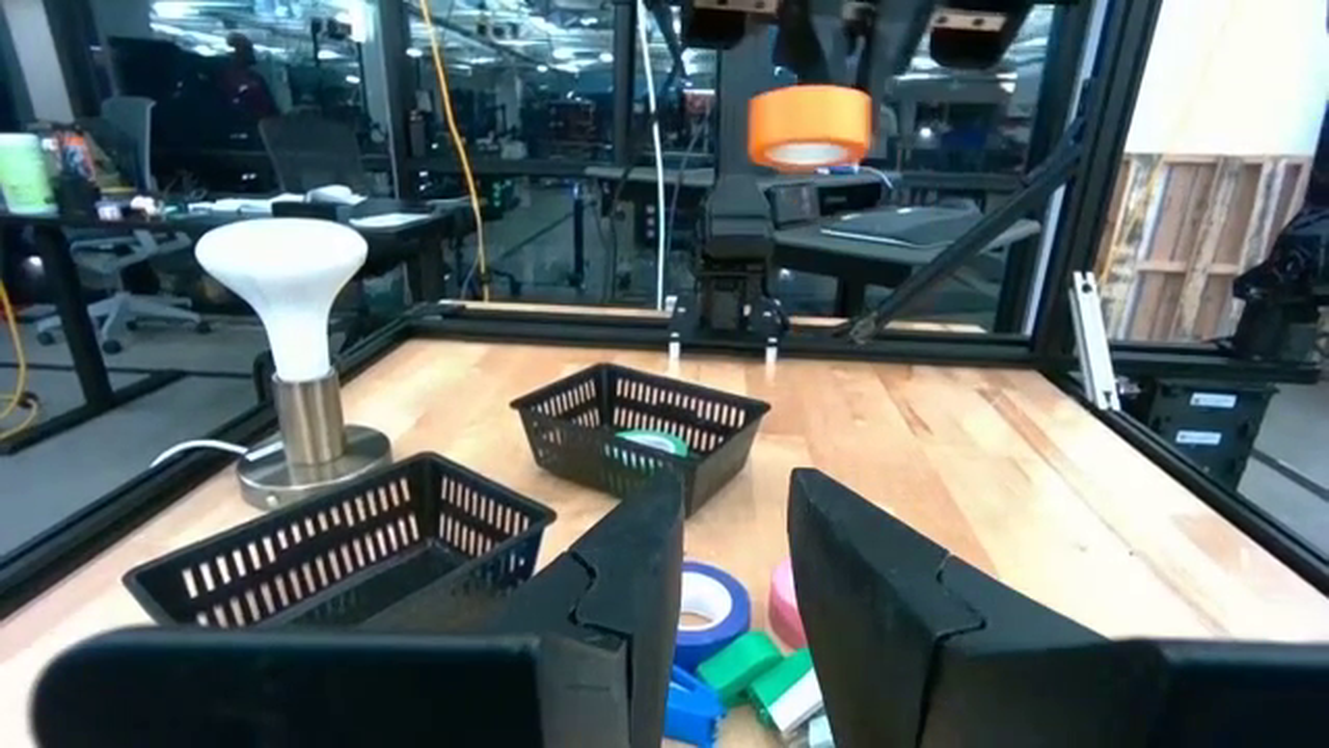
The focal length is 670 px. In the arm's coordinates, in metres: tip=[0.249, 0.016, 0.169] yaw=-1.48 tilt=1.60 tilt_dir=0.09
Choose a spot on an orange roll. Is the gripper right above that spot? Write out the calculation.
Orange roll: at (810, 121)
Where the gripper would land: below the picture
Error right in the picture ≈ 0.054 m
Error up in the picture ≈ 0.253 m
Picture right, in the arm's axes = (cos(yaw), sin(yaw)) = (cos(-1.48), sin(-1.48)) = (0.091, -0.996)
Picture up, in the arm's axes = (-sin(yaw), cos(yaw)) = (0.996, 0.091)
Move = error right × picture right + error up × picture up = 0.054 × (0.091, -0.996) + 0.253 × (0.996, 0.091) = (0.257, -0.031) m
Target = tip + move = (0.249, 0.016) + (0.257, -0.031) = (0.506, -0.015) m
Distance to move = √(0.257² + (-0.031)²) = 0.259 m
Lined up (within 0.02 m)? 0.259 ≥ 0.02, so no
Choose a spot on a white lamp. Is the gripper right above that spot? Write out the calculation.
White lamp: at (283, 260)
Where the gripper would land: below the picture
Error right in the picture ≈ -0.241 m
Error up in the picture ≈ 0.300 m
Picture right, in the arm's axes = (cos(yaw), sin(yaw)) = (cos(-1.48), sin(-1.48)) = (0.091, -0.996)
Picture up, in the arm's axes = (-sin(yaw), cos(yaw)) = (0.996, 0.091)
Move = error right × picture right + error up × picture up = -0.241 × (0.091, -0.996) + 0.300 × (0.996, 0.091) = (0.277, 0.267) m
Target = tip + move = (0.249, 0.016) + (0.277, 0.267) = (0.526, 0.283) m
Distance to move = √(0.277² + 0.267²) = 0.385 m
Lined up (within 0.02 m)? 0.385 ≥ 0.02, so no
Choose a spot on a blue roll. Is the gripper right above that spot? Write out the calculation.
Blue roll: at (717, 601)
Where the gripper would land: below the picture
Error right in the picture ≈ 0.022 m
Error up in the picture ≈ 0.193 m
Picture right, in the arm's axes = (cos(yaw), sin(yaw)) = (cos(-1.48), sin(-1.48)) = (0.091, -0.996)
Picture up, in the arm's axes = (-sin(yaw), cos(yaw)) = (0.996, 0.091)
Move = error right × picture right + error up × picture up = 0.022 × (0.091, -0.996) + 0.193 × (0.996, 0.091) = (0.194, -0.004) m
Target = tip + move = (0.249, 0.016) + (0.194, -0.004) = (0.443, 0.012) m
Distance to move = √(0.194² + (-0.004)²) = 0.194 m
Lined up (within 0.02 m)? 0.194 ≥ 0.02, so no
